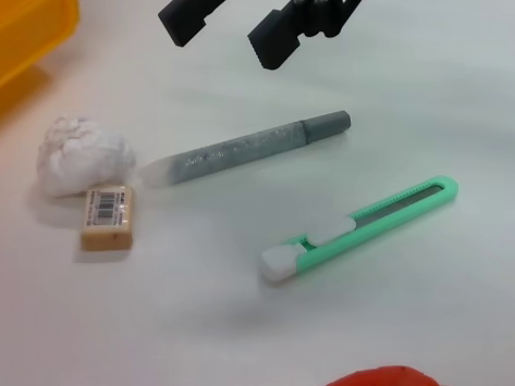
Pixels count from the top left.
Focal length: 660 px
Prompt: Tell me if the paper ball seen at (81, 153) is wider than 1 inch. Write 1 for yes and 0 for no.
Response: 1

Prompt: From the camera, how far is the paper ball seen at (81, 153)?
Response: Approx. 32.1 centimetres.

